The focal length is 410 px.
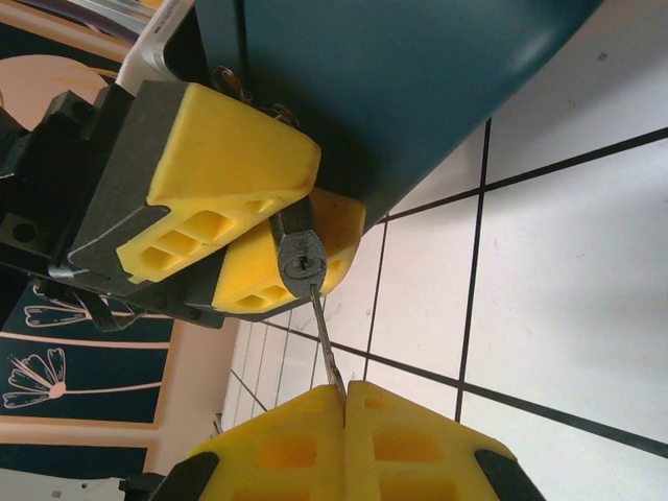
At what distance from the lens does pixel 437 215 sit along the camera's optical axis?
24.8 centimetres

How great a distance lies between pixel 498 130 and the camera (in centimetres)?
21.3

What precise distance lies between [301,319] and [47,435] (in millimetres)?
565

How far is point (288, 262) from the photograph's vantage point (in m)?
0.11

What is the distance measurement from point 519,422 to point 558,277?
61mm

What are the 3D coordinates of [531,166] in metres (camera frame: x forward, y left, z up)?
(0.187, -0.090, 0.040)

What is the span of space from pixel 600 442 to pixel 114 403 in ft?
2.58

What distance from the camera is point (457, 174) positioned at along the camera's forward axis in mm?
237

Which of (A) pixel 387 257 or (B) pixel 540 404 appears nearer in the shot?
(B) pixel 540 404

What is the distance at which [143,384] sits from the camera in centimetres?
74.4

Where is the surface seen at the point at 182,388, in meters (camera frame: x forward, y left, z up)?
(0.764, 0.282, -0.250)

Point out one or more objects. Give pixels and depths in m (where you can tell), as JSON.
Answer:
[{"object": "tabletop", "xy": [569, 277], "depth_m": 0.158}, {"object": "padlock", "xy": [300, 261], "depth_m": 0.108}, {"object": "key", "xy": [321, 336]}, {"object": "blue box", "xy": [418, 84], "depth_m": 0.078}]

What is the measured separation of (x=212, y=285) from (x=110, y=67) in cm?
81.5

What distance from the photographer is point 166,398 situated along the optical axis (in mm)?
755

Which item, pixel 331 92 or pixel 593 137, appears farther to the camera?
pixel 593 137

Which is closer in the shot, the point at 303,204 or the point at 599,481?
the point at 303,204

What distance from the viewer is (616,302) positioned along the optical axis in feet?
0.46

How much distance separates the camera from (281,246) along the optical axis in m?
0.10
